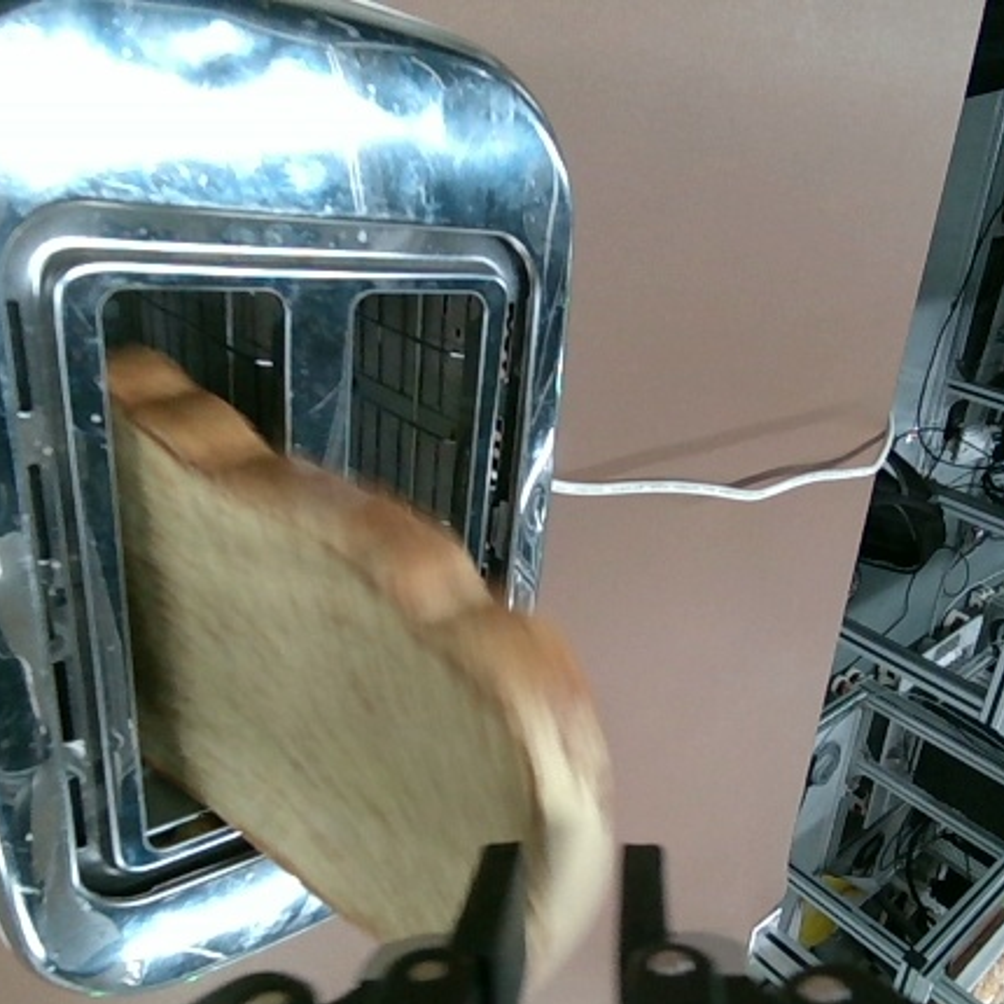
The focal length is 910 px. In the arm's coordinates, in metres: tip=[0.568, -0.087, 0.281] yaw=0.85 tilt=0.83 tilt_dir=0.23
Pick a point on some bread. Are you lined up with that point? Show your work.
Bread: at (325, 701)
Where the gripper would land if lowered straight down: (548, 868)
Error right in the image ≈ -0.015 m
Error up in the image ≈ 0.015 m
Image right, in the arm's axes = (cos(yaw), sin(yaw)) = (cos(0.85), sin(0.85)) = (0.660, 0.751)
Image up, in the arm's axes = (-sin(yaw), cos(yaw)) = (-0.751, 0.660)
Move = error right * image right + error up * image up = -0.015 * (0.660, 0.751) + 0.015 * (-0.751, 0.660) = (-0.021, -0.001) m
Target = tip + move = (0.568, -0.087) + (-0.021, -0.001) = (0.547, -0.088) m
Distance to move = sqrt((-0.021)^2 + (-0.001)^2) = 0.021 m
Lined up (within 0.02 m)? 0.021 >= 0.02, so no
